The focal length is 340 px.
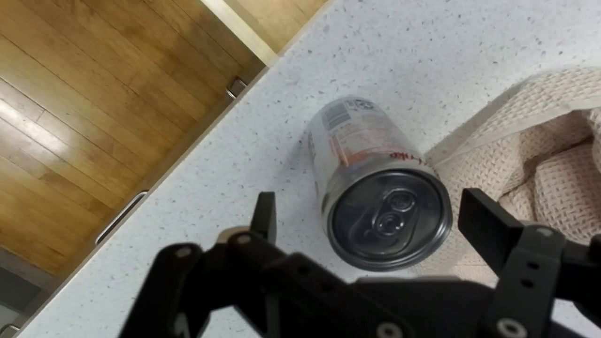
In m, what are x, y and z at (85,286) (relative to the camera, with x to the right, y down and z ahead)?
(-0.165, 0.089, 0.261)

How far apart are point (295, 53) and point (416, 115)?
0.090 m

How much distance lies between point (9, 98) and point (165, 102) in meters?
0.457

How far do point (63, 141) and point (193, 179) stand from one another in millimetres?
1094

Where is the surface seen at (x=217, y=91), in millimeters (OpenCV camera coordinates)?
(-255, -233, 1030)

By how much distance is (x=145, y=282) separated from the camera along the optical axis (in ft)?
0.314

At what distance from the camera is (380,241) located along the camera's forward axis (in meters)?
0.142

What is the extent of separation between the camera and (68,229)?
121.9cm

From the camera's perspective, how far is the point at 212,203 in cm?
24.1

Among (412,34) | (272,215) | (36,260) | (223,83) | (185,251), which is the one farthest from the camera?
(36,260)

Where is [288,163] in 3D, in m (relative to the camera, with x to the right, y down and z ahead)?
(-0.010, -0.004, 0.233)

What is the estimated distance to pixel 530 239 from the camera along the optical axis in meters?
0.115

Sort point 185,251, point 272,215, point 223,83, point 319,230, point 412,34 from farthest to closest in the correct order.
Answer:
1. point 223,83
2. point 319,230
3. point 412,34
4. point 272,215
5. point 185,251

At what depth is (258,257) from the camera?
0.346ft

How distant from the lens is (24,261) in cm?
126.9

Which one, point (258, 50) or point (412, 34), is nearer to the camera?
point (412, 34)

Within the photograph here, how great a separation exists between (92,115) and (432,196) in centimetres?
115.8

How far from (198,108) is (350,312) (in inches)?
41.23

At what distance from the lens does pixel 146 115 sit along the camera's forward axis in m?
1.052

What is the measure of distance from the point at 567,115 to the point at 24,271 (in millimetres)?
1606

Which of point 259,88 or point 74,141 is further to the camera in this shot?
point 74,141

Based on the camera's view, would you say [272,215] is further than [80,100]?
No

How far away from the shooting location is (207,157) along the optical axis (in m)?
0.225
